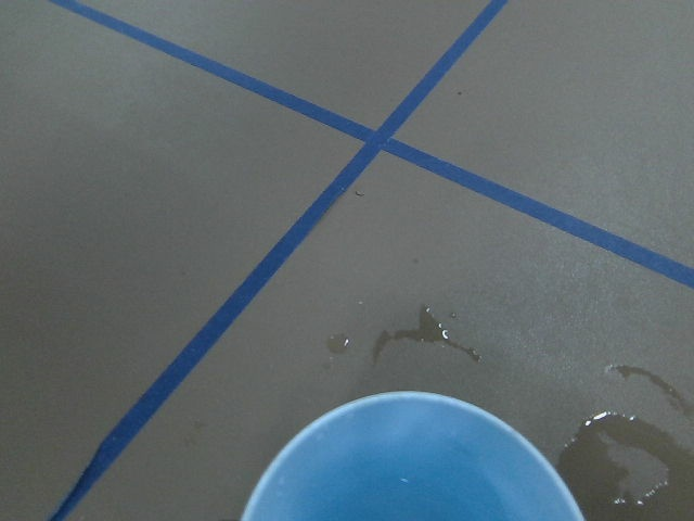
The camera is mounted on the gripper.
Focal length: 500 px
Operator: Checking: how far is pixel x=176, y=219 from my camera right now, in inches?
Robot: Around 10.2 inches.
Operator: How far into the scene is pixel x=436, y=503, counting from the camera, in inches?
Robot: Around 6.6 inches.
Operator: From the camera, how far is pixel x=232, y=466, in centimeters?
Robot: Around 19.5 centimeters.
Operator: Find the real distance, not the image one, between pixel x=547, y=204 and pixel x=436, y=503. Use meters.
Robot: Around 0.154 meters.
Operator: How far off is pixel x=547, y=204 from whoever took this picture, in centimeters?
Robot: Around 25.0 centimeters.
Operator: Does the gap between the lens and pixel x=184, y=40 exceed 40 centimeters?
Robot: No.
